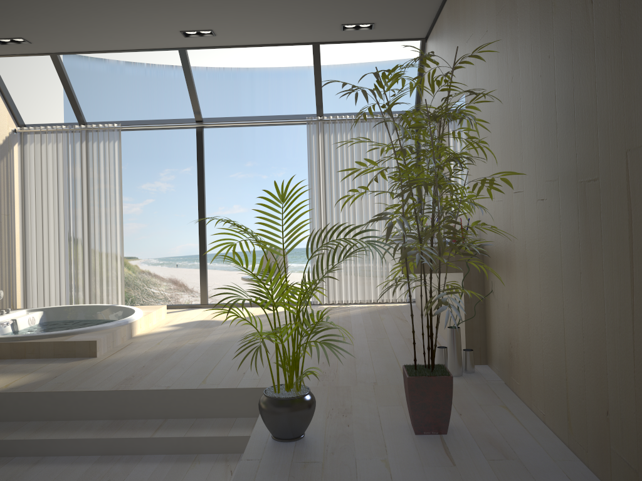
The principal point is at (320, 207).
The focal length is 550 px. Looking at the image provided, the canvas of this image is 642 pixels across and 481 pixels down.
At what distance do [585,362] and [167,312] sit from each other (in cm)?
476

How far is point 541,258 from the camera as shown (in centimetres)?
255

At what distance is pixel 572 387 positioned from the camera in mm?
2244

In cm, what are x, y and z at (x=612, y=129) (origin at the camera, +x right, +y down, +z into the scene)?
(98, -26, 185)

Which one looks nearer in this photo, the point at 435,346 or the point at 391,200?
the point at 435,346

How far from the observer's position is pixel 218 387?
3.27 m

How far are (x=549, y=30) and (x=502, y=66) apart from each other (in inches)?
27.1

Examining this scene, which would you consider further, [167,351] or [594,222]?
[167,351]

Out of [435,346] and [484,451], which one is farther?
[435,346]

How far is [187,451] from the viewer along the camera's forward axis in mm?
2973

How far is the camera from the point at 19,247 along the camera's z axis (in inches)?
245

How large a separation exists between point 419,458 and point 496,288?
1355mm

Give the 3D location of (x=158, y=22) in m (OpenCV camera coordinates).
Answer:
(-1.44, -1.64, 4.91)

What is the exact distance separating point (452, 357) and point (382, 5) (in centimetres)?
294

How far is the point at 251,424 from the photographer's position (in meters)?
3.13

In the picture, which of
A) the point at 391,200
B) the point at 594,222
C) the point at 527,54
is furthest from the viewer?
the point at 391,200

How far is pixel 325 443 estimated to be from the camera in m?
2.41

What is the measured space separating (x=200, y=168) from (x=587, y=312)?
193 inches

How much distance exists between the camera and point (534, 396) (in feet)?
8.87

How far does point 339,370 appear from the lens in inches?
140

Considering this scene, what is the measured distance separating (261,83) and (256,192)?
3271mm

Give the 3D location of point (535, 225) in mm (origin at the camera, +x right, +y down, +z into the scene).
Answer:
(1012, 88, 2622)

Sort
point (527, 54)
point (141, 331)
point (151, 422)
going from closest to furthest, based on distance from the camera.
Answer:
point (527, 54), point (151, 422), point (141, 331)
